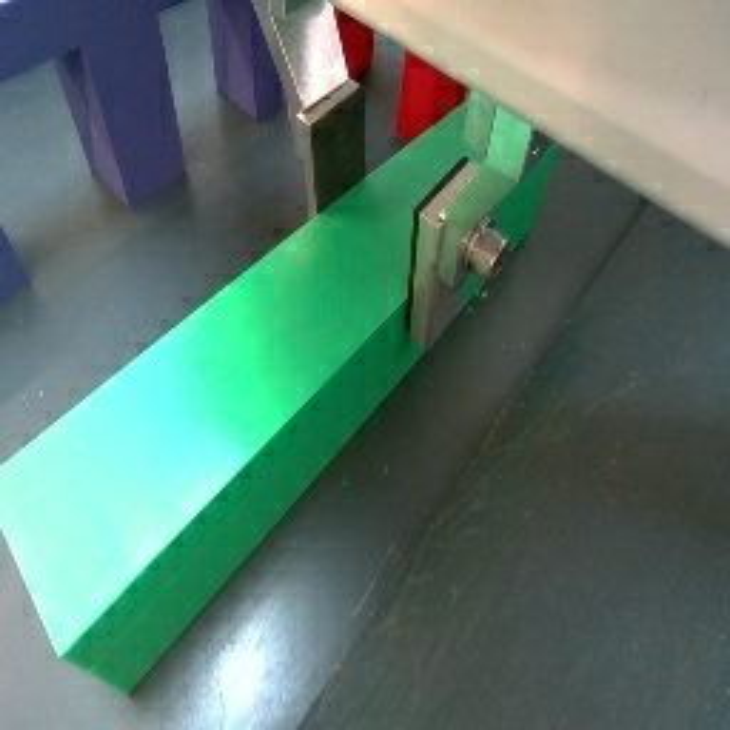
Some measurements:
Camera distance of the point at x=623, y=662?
7.8 centimetres
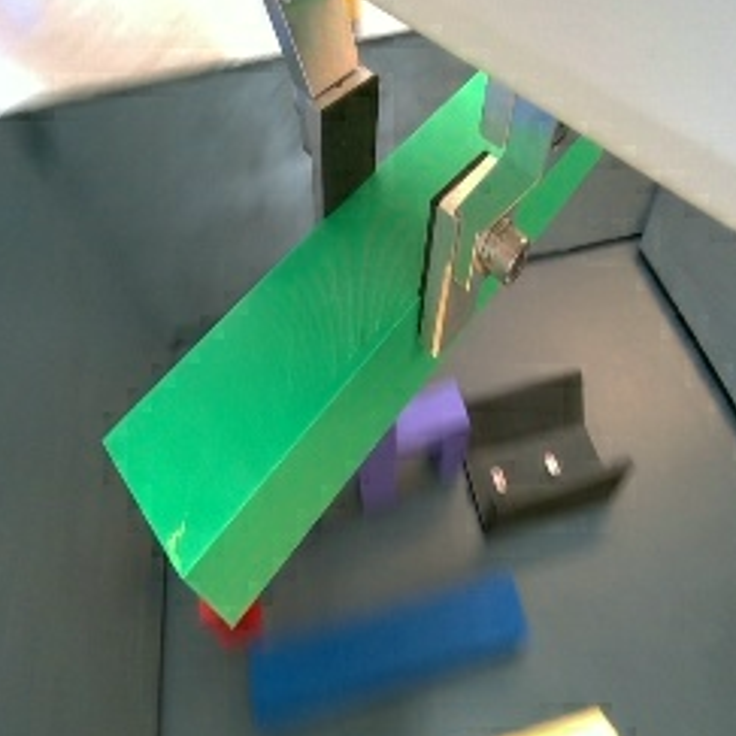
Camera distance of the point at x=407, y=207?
16.0 centimetres
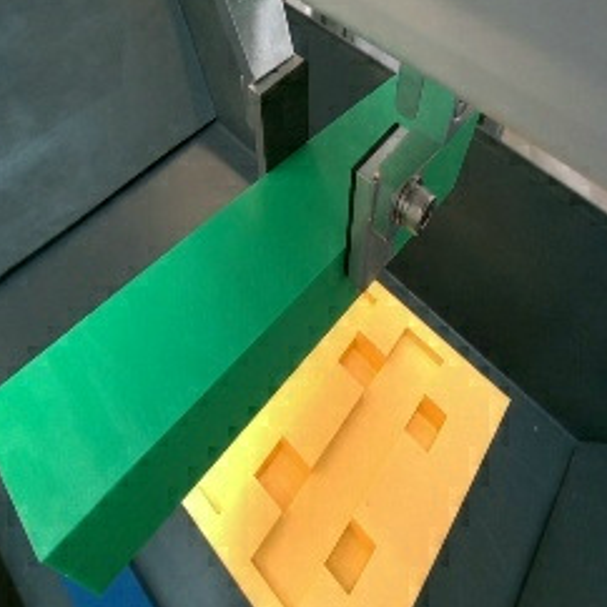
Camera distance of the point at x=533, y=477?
36.1 centimetres
